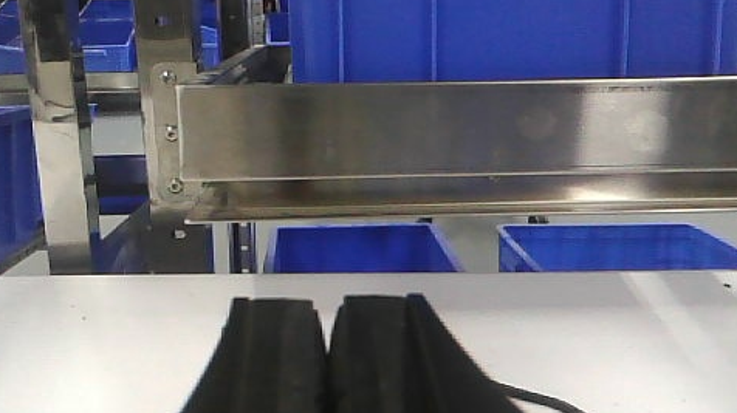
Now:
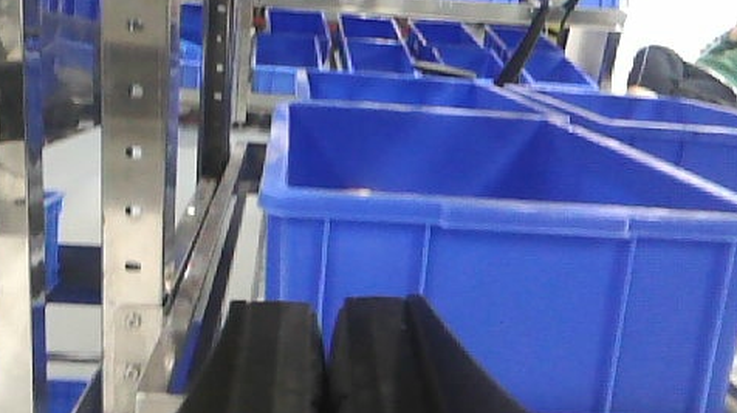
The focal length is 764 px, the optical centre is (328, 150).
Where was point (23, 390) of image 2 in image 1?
[72, 147]
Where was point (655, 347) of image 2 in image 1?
[666, 0]
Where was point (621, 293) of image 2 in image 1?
out of view
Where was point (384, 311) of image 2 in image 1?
on the gripper
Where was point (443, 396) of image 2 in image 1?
on the gripper
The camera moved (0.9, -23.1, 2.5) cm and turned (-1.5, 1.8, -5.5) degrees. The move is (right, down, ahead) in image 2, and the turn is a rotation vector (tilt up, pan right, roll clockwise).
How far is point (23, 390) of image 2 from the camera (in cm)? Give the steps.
In image 1: (72, 147)
Lens distortion: small
Without the rotation = (72, 147) rotated by (1.5, -1.8, 5.5) degrees = (47, 101)
Disparity in y = 101 - 390 = -289 px
Pixels from centre = 101 - 150 = -49 px
Depth = (focal length × move down - pixels from centre × move ahead) / disparity = (764 × (-23.1) - (-49) × 2.5) / (-289) = (-17648.4 - (-122.5)) / (-289) = -17525.9 / (-289) = 60.6 cm
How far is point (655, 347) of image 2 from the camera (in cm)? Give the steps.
In image 1: (666, 0)
Lens distortion: small
Without the rotation = (666, 0) rotated by (1.5, -1.8, 5.5) degrees = (653, 13)
Disparity in y = 13 - 347 = -334 px
Pixels from centre = 13 - 150 = -137 px
Depth = (focal length × move down - pixels from centre × move ahead) / disparity = (764 × (-23.1) - (-137) × 2.5) / (-334) = (-17648.4 - (-342.5)) / (-334) = -17305.9 / (-334) = 51.8 cm
